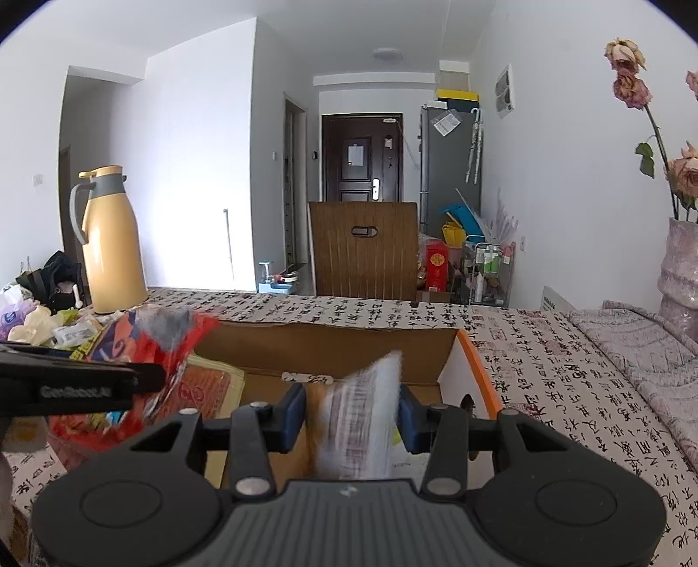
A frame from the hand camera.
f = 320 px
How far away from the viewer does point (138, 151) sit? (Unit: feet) It's 8.2 feet away.
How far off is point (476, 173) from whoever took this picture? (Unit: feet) Looks like 8.5 feet.
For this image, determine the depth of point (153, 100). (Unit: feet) The camera is 7.4 feet from point (153, 100).
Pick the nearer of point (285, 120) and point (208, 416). Point (208, 416) is nearer the lens.
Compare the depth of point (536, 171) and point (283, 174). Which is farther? I think point (283, 174).
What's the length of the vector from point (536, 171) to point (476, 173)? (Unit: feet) Around 4.4 feet, point to point.
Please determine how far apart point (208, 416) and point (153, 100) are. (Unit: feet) ~11.6 feet
